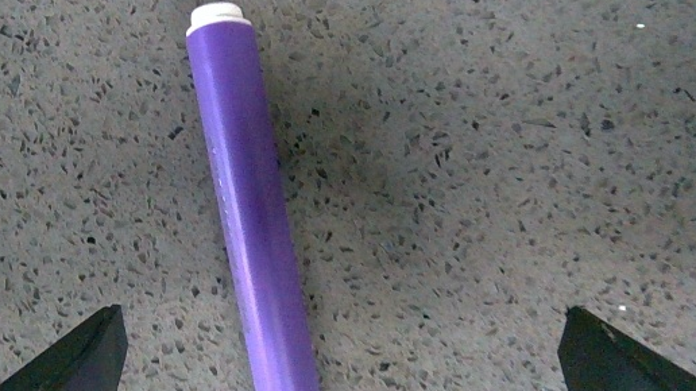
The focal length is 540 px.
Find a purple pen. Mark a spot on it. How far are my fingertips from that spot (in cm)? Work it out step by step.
Where the fingertips would meet: pixel (335, 329), depth ≈ 10.2 cm
Purple pen: pixel (221, 38), depth ≈ 11.8 cm
Ahead = object depth − fingertip depth = 11.8 − 10.2 = 1.6 cm
Right of the fingertips ≈ -2.4 cm
Down from the fingertips ≈ -6.0 cm
Straight-line distance = √(ahead² + right² + down²) = √(1.6² + (-2.4)² + (-6.0)²) = 6.7 cm
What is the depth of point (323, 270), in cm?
13.6
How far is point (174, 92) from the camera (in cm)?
13.3
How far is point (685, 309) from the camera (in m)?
0.14
